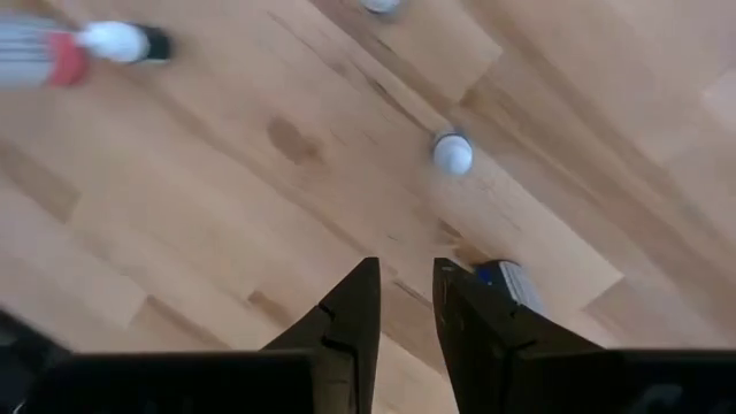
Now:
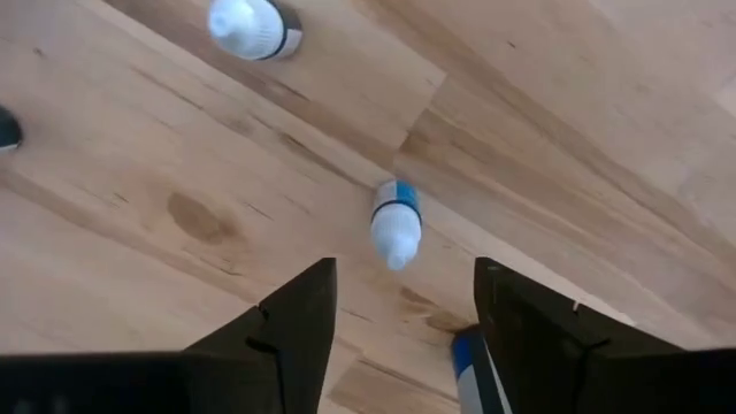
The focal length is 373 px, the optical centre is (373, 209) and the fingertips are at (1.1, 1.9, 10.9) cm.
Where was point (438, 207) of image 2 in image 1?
[480, 153]
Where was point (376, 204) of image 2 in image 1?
[432, 145]
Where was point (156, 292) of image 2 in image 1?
[241, 200]
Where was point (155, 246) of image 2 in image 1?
[252, 160]
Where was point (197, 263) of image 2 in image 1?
[280, 179]
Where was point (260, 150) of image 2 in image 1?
[351, 89]
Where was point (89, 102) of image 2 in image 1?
[230, 34]
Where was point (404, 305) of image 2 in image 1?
[438, 235]
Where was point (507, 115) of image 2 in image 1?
[543, 88]
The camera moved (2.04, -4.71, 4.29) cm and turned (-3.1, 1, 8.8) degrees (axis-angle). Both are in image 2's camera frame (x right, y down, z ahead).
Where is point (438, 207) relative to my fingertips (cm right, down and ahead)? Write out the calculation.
Match in image 1: (480, 153)
Lens distortion: small
Without the rotation = (480, 153) rotated by (3.1, -1, -8.8) degrees = (463, 117)
Shift in y = 117 - 207 = -90 px
Pixels from centre = 117 - 209 = -92 px
Depth = (focal length * move down - pixels from centre * move ahead) / shift = (373 * (-4.71) - (-92) * 4.29) / (-90) = (-1756.83 - (-394.68)) / (-90) = -1362.15 / (-90) = 15.1 cm
Right of the camera = (x - centre x) * depth / focal length = (438 - 373) * 15.1 / 373 = 2.6 cm
Down from the camera = (y - centre y) * depth / focal length = (207 - 209) * 15.1 / 373 = -0.1 cm
Offset = (right, down, depth) - fingertips = (2.6, -0.1, 15.1) - (1.1, 1.9, 10.9) = (1.5, -2.0, 4.2) cm
Between the fingers? no
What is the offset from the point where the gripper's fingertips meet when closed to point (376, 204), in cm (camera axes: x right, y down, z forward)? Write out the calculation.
Match in image 1: (432, 145)
Lens distortion: small
Without the rotation = (432, 145) rotated by (3.1, -1, -8.8) degrees = (414, 116)
Shift in y = 116 - 204 = -88 px
Pixels from centre = 116 - 209 = -93 px
Depth = (focal length * move down - pixels from centre * move ahead) / shift = (373 * (-4.71) - (-93) * 4.29) / (-88) = (-1756.83 - (-398.97)) / (-88) = -1357.86 / (-88) = 15.4 cm
Right of the camera = (x - centre x) * depth / focal length = (376 - 373) * 15.4 / 373 = 0.1 cm
Down from the camera = (y - centre y) * depth / focal length = (204 - 209) * 15.4 / 373 = -0.2 cm
Offset = (right, down, depth) - fingertips = (0.1, -0.2, 15.4) - (1.1, 1.9, 10.9) = (-1.0, -2.1, 4.5) cm
Between the fingers? no
